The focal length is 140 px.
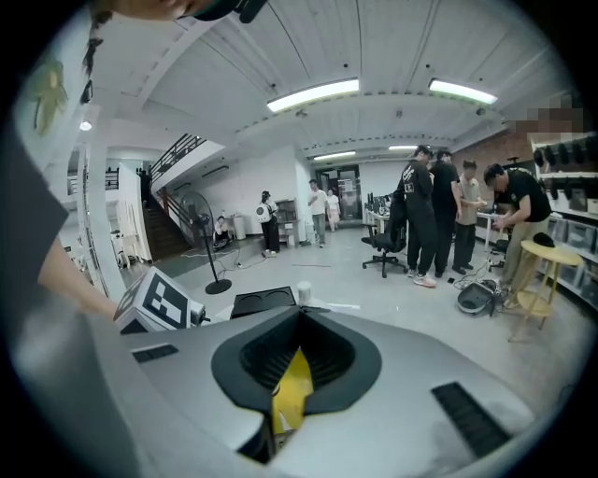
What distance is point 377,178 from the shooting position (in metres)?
4.70

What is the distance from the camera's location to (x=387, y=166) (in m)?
4.49

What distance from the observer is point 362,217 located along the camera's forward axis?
508.5 centimetres

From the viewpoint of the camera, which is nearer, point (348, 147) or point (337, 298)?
point (337, 298)

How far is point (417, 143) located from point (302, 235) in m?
4.59

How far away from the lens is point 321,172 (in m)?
5.14

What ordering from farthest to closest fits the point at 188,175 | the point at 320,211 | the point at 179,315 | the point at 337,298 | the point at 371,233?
1. the point at 188,175
2. the point at 320,211
3. the point at 371,233
4. the point at 337,298
5. the point at 179,315

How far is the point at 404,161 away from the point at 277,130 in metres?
4.67

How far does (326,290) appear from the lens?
5.605 ft

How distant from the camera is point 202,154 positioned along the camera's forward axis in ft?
10.02

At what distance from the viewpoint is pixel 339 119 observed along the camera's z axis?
99.82 inches

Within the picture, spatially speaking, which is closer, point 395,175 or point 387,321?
point 387,321

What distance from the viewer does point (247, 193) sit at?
4.39 meters

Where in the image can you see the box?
[293, 385]

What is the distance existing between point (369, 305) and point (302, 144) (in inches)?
167.25

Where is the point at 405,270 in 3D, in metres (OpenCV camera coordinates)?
(1.562, 0.515, 1.767)

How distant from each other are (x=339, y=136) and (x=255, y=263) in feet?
13.08

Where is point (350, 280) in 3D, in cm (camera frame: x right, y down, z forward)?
(70.9, 63.3, 186.3)
